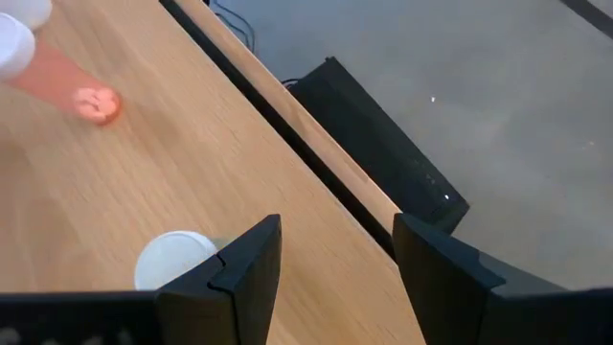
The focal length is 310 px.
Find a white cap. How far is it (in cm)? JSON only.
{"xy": [177, 250], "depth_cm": 9.9}
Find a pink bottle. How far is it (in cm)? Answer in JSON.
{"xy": [39, 71], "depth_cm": 13.4}
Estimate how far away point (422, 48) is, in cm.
122.7
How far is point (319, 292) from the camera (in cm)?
15.0
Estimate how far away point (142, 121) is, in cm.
17.5
